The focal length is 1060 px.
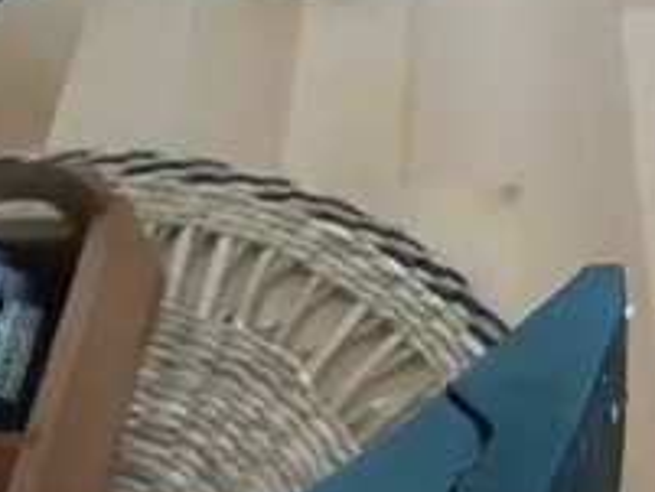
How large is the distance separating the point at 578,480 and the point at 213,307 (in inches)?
13.52

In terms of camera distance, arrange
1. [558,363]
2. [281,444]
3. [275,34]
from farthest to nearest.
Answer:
[275,34] → [281,444] → [558,363]

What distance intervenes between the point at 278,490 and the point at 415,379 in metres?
0.06

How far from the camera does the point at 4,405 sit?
359 mm

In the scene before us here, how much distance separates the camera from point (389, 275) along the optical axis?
39.5cm

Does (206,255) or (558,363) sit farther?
(206,255)

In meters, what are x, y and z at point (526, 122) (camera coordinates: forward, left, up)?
(0.432, -0.082, 0.051)

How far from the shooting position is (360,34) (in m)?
0.47

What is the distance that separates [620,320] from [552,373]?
1.2 centimetres

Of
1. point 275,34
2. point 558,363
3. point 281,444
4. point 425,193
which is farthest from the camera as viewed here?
point 275,34

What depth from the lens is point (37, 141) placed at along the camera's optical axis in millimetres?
462

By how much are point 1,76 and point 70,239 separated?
12.6cm

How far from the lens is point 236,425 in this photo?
37.5cm

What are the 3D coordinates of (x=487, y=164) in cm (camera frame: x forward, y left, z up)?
(42.3, -6.4, 3.2)

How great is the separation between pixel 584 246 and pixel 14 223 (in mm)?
197

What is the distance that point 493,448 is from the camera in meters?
0.07

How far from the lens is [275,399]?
37.8 centimetres

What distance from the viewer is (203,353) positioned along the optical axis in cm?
39.2

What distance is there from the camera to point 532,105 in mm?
436

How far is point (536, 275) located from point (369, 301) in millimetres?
61

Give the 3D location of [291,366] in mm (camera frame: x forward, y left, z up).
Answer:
(384, 10, -41)

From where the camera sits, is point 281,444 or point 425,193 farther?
point 425,193

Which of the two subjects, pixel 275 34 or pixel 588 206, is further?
pixel 275 34
